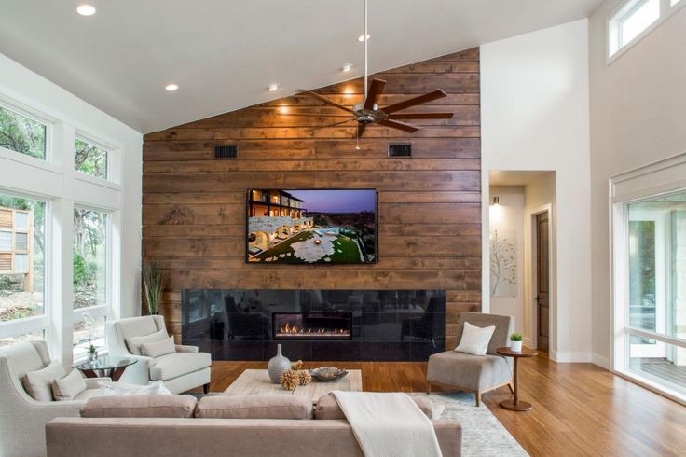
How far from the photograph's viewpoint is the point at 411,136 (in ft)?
23.2

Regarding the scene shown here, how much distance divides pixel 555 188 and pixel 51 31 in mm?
6042

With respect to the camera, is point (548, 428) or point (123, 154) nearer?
point (548, 428)

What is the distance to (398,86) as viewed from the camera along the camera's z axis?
7.15 meters

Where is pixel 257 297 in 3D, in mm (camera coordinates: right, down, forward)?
(-1150, 924, 7086)

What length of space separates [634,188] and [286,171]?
14.0 feet

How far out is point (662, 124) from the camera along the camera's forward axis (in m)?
5.36

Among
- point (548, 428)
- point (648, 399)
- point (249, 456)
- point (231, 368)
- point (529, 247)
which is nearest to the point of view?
point (249, 456)

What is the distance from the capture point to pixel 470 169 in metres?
7.06

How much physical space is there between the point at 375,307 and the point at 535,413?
2.67 m

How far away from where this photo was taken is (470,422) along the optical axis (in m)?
4.51

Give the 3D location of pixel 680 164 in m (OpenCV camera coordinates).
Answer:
(3.26, -0.62, 5.07)

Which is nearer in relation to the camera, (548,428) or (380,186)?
(548,428)

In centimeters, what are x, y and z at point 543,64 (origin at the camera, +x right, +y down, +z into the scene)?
(271, -221, 709)

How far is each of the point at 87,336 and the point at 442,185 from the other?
471 centimetres

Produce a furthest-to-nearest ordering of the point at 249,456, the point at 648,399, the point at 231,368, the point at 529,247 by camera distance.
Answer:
the point at 529,247, the point at 231,368, the point at 648,399, the point at 249,456

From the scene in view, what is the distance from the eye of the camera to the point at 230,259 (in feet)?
23.4

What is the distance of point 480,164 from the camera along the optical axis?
7.05m

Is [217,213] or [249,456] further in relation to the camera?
[217,213]

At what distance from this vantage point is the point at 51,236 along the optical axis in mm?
5285

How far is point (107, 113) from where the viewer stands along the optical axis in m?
6.23

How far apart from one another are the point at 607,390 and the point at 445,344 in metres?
2.03

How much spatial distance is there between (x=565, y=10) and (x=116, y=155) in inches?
235
